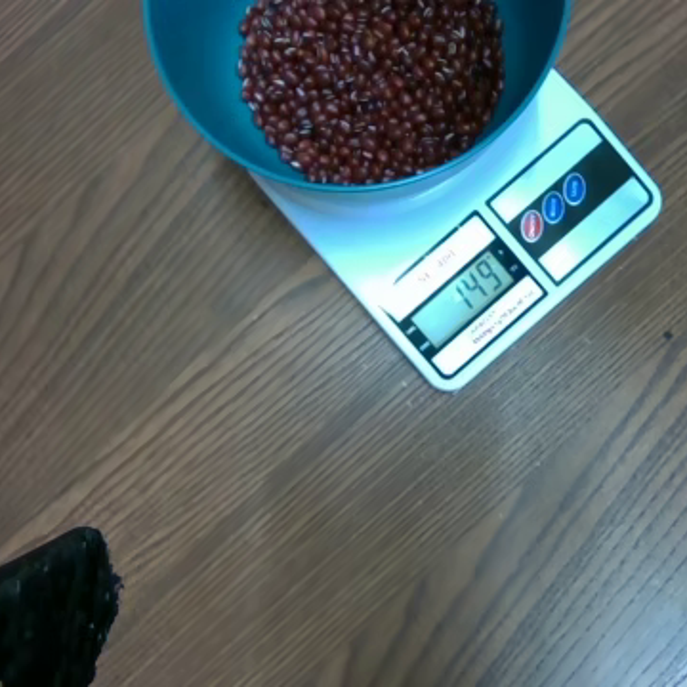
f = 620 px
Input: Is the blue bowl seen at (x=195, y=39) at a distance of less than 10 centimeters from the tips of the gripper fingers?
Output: no
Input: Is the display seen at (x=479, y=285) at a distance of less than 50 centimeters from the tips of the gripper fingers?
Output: yes
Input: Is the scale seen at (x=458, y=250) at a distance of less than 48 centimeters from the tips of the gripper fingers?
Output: yes
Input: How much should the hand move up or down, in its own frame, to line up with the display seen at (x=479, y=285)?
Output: down: 3.9 centimeters
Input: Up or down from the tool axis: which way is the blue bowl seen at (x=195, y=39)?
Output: up
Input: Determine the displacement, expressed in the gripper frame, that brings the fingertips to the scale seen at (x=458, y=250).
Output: right: 2.2 centimeters, down: 2.3 centimeters and forward: 23.1 centimeters
